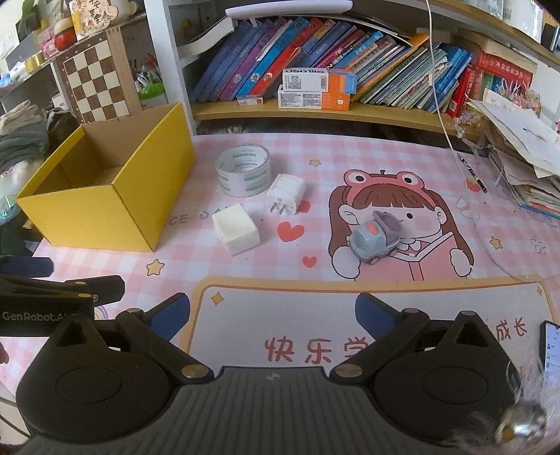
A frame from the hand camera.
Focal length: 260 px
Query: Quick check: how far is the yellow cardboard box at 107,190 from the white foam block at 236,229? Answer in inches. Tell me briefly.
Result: About 6.0 inches apart.
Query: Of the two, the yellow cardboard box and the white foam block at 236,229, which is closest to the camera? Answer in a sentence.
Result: It looks like the yellow cardboard box is nearer.
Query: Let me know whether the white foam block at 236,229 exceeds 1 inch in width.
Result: Yes.
